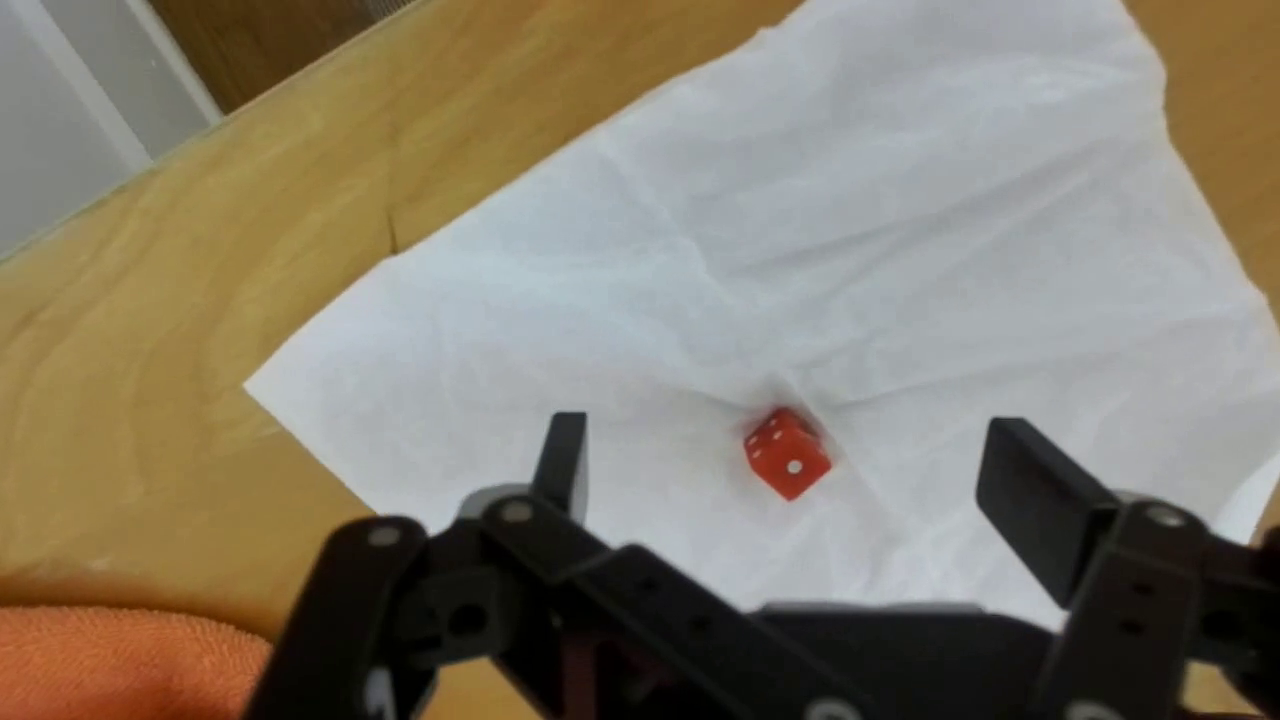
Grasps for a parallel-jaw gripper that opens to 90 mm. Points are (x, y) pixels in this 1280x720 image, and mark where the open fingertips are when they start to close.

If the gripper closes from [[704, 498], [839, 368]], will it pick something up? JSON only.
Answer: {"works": true}

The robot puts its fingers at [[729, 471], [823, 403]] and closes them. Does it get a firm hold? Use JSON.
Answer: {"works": true}

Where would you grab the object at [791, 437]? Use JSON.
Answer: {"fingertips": [[730, 495], [842, 400]]}

